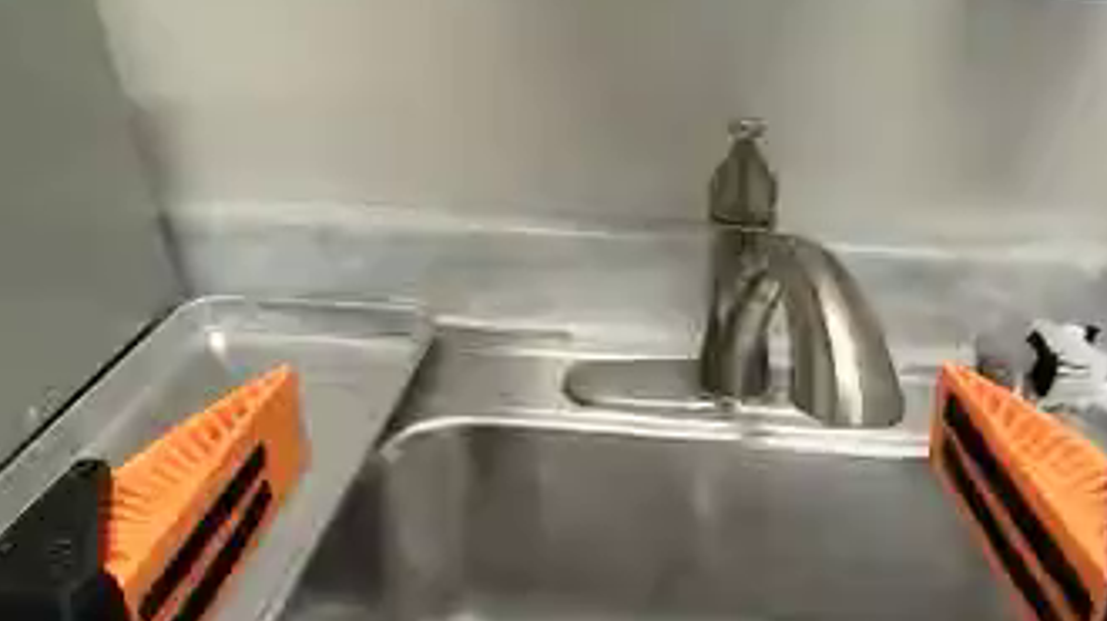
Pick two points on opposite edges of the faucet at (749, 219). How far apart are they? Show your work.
True size ≈ 21.9 cm
Edges: (735, 400), (758, 122)
Size in pixels = √((758 − 735)² + (400 − 122)²) = 279 px
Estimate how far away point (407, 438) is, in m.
0.588
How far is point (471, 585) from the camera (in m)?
0.636
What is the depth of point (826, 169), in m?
0.649
